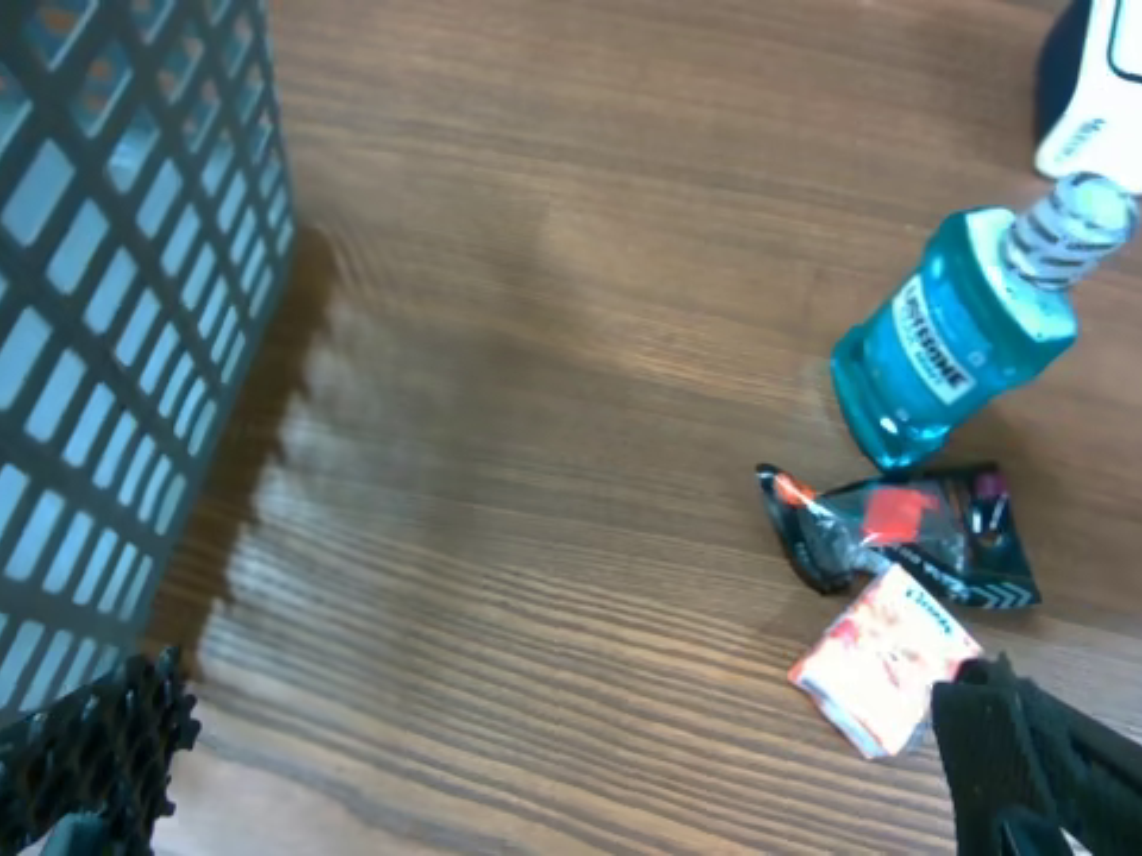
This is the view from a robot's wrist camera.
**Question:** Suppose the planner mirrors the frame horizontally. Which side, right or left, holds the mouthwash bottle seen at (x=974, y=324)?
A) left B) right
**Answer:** A

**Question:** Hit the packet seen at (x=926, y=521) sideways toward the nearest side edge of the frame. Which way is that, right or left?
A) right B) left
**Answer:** A

